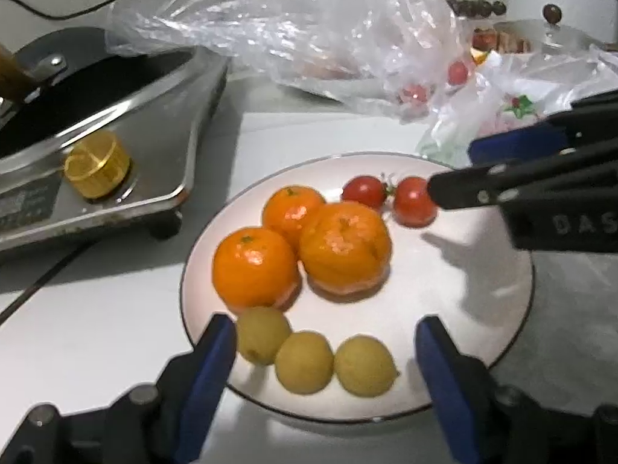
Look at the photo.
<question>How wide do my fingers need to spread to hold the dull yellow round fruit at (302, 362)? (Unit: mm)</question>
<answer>About 23 mm.</answer>
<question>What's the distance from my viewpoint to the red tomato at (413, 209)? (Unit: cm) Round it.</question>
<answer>Estimated at 21 cm.</answer>
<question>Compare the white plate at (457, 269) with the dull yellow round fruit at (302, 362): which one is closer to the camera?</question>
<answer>The dull yellow round fruit sits closer.</answer>
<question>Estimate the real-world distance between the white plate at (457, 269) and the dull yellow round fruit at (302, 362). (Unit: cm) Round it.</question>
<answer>Around 10 cm.</answer>
